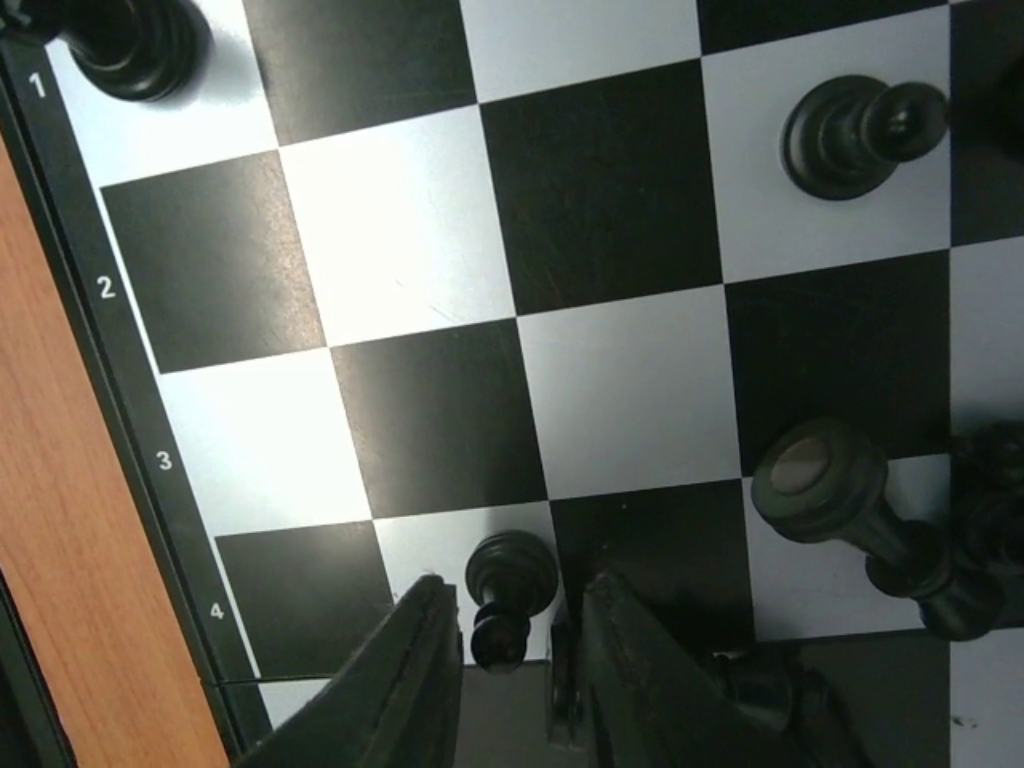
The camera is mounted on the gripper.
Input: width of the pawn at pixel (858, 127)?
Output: 14 mm
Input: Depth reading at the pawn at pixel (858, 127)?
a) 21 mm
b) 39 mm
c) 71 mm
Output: c)
